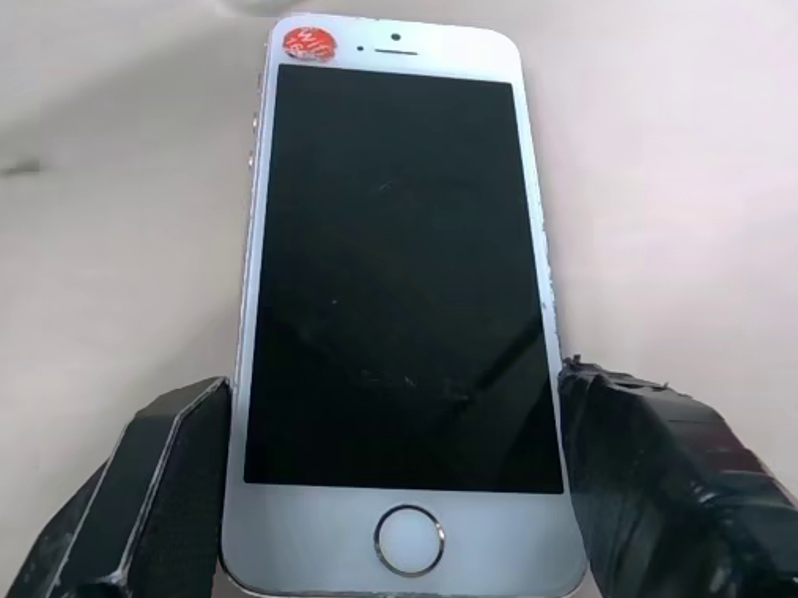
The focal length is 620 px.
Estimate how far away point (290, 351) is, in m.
0.102
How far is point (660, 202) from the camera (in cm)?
12.6
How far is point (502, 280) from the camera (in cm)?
11.1
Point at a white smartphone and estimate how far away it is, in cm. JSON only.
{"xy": [395, 474], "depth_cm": 9.4}
